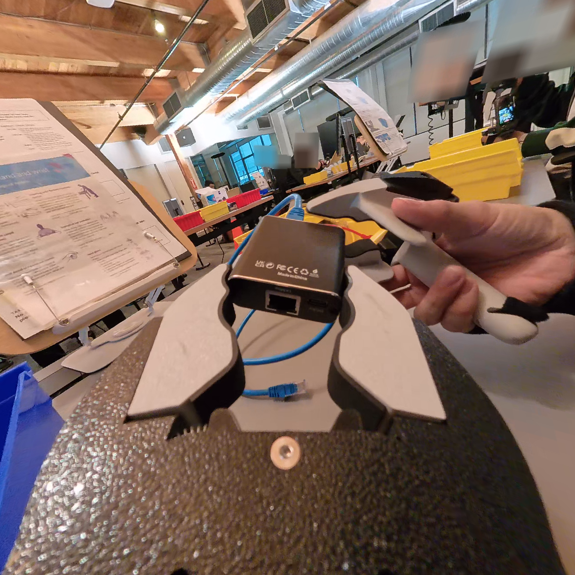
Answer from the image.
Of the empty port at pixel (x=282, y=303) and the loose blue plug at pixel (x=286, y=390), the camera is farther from the loose blue plug.
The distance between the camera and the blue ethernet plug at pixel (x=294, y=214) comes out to 0.15 m.
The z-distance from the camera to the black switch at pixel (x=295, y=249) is 0.12 m.
